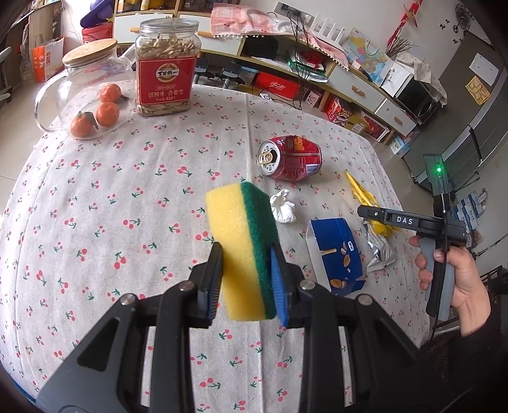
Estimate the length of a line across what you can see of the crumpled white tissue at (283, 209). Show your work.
Actual size ≈ 3.9 cm
Edges: (278, 192), (288, 223)
Apparent size = √((288 - 278)² + (223 - 192)²) = 33 px
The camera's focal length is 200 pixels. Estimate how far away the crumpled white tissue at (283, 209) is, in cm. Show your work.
Depth = focal length × actual size / apparent size = 200 × 3.9 / 33 = 23.6 cm
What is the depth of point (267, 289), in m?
0.098
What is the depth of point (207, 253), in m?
0.186
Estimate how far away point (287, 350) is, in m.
0.154
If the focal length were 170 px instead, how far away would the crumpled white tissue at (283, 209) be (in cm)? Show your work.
Depth = focal length × actual size / apparent size = 170 × 3.9 / 33 = 20.1 cm
